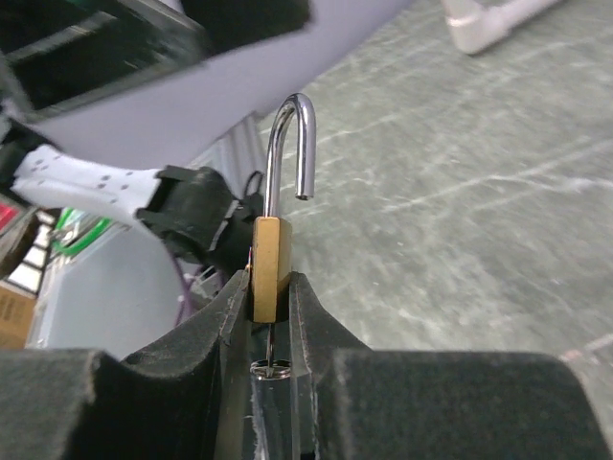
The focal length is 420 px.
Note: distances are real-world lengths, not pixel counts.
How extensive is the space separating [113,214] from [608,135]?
455 millimetres

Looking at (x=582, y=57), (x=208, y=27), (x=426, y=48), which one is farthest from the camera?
(x=426, y=48)

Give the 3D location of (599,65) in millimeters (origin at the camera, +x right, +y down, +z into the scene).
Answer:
(259, -146, 377)

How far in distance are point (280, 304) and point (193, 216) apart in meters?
0.290

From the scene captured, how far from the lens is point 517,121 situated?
1.298ft

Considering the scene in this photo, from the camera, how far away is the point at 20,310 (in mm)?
2386

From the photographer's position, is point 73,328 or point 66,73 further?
point 73,328

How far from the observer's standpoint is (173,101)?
2.143 ft

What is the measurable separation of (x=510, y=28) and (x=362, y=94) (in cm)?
18.1

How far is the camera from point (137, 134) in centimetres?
68.0

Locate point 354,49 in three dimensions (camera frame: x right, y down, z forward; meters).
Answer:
(0.072, -0.270, 0.622)

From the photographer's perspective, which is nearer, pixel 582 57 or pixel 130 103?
pixel 582 57

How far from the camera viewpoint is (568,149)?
13.90 inches

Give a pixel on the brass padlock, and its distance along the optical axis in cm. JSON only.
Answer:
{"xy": [270, 259], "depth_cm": 12.5}

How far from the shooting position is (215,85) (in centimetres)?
65.0

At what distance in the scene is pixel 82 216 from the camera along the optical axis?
91.6 centimetres

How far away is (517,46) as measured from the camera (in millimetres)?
441

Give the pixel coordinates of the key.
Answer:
[270, 362]

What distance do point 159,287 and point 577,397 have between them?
612mm
